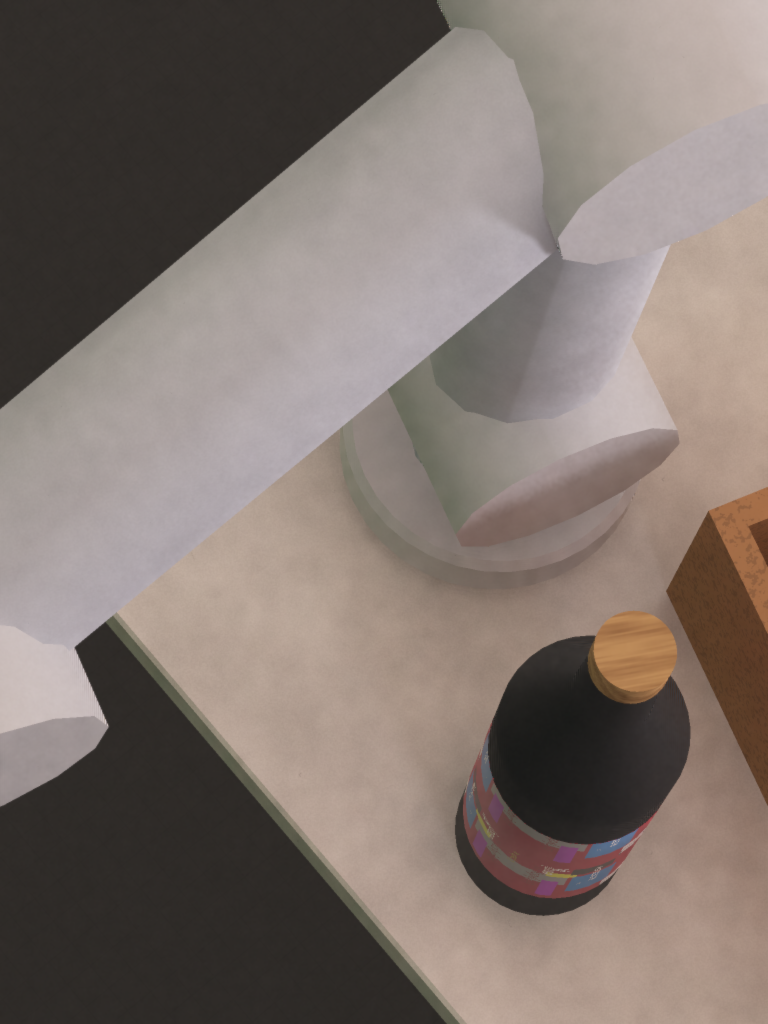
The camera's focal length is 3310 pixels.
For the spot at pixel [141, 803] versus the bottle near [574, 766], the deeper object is the spot at pixel [141, 803].
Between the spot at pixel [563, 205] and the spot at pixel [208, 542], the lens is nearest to the spot at pixel [563, 205].
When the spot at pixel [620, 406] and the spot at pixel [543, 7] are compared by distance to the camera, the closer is the spot at pixel [543, 7].
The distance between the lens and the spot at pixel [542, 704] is 1.26 m.
